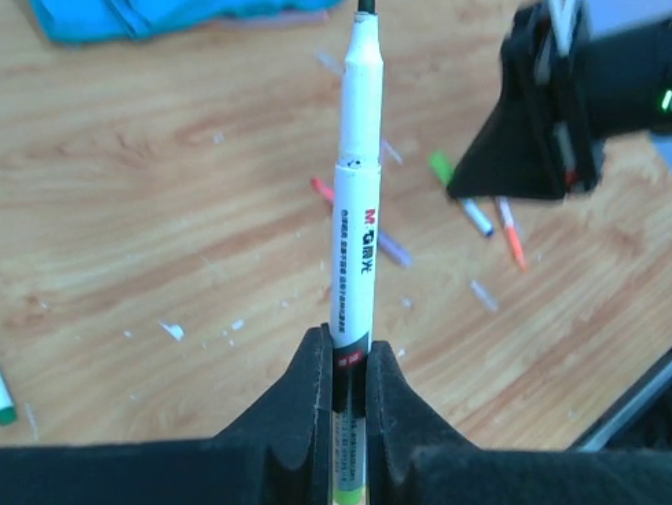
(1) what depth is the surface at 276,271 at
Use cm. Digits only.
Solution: 39.7
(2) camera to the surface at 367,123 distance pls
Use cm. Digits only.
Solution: 10.8
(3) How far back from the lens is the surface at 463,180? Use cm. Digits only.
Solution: 34.5
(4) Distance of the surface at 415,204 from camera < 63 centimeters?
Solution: yes
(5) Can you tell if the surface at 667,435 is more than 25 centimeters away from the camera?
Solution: yes
